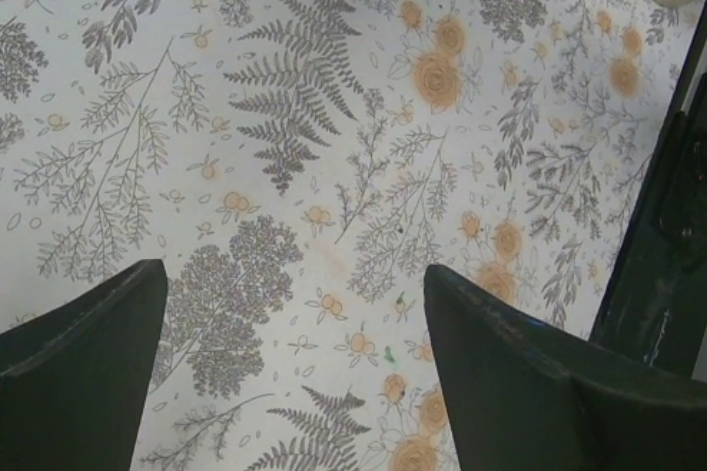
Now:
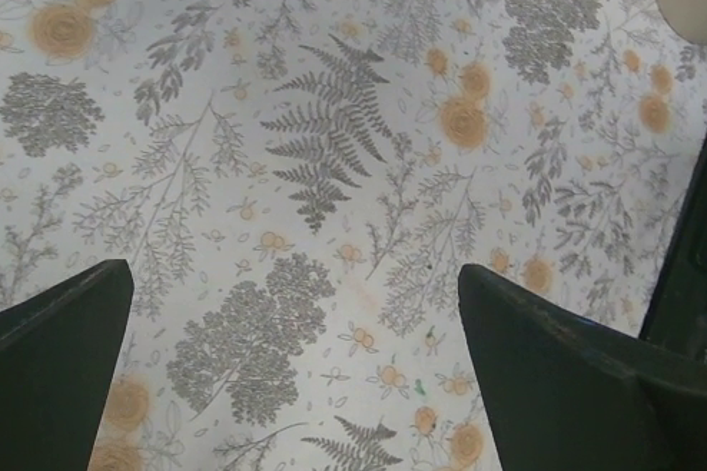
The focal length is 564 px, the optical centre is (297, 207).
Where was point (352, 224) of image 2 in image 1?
[321, 184]
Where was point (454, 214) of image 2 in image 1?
[426, 175]
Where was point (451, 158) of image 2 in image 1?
[423, 117]
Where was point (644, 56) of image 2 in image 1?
[616, 17]
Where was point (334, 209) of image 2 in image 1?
[302, 169]
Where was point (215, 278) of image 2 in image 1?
[174, 242]
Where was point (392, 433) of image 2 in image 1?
[361, 401]
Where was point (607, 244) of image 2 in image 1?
[575, 208]
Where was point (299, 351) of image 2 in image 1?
[265, 319]
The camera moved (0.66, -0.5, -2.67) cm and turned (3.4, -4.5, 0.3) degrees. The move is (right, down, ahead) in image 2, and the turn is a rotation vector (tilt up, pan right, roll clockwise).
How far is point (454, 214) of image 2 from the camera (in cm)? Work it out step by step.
In image 1: (426, 175)
Lens distortion: small
With the camera's turn undone = (426, 175) rotated by (-3.4, 4.5, -0.3) degrees = (473, 207)
Shift in x = 473 - 454 = 19 px
Pixels from centre = 473 - 297 = 176 px
Depth = (focal length · move right - pixels from centre · move ahead) / shift = (564 · 0.66 - 176 · (-2.67)) / 19 = (372.24 - (-469.92)) / 19 = 842.16 / 19 = 44.3 cm
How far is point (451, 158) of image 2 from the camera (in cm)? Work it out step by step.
In image 1: (423, 117)
Lens distortion: small
With the camera's turn undone = (423, 117) rotated by (-3.4, 4.5, -0.3) degrees = (469, 149)
Shift in x = 469 - 451 = 18 px
Pixels from centre = 469 - 297 = 172 px
Depth = (focal length · move right - pixels from centre · move ahead) / shift = (564 · 0.66 - 172 · (-2.67)) / 18 = (372.24 - (-459.24)) / 18 = 831.48 / 18 = 46.2 cm
